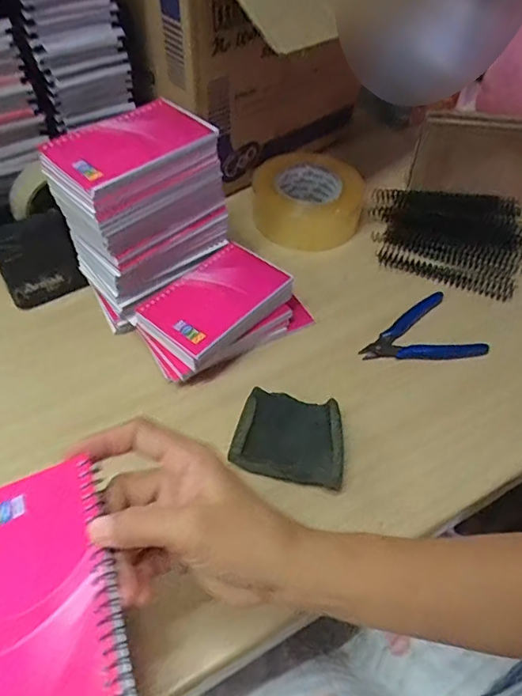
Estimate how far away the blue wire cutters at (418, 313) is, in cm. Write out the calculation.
Opposite edges: (358, 351), (488, 351)
Actual span ≈ 13.0 cm
Apparent span = 488 - 358 = 130 px
Focal length ≈ 540 px
Distance = focal length · actual span / apparent span = 540 · 13.0 / 130 = 54.0 cm
